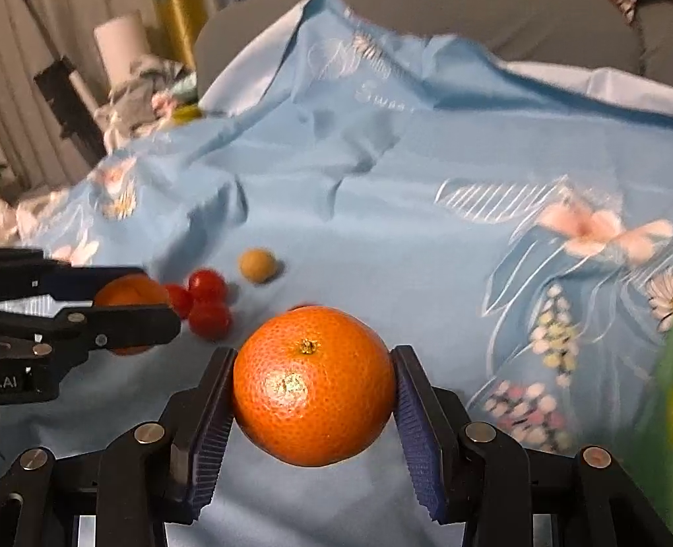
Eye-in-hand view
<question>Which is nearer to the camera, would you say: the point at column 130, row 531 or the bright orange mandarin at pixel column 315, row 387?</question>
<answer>The point at column 130, row 531.</answer>
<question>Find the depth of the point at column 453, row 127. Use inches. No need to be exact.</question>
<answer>~18 in.</answer>
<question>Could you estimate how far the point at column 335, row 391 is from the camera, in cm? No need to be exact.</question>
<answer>~9 cm.</answer>
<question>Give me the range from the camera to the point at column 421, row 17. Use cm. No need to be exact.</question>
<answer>~48 cm.</answer>
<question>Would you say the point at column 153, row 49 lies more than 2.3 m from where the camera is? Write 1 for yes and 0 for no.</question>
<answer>0</answer>
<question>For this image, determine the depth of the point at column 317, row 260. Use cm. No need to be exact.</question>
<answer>~30 cm.</answer>
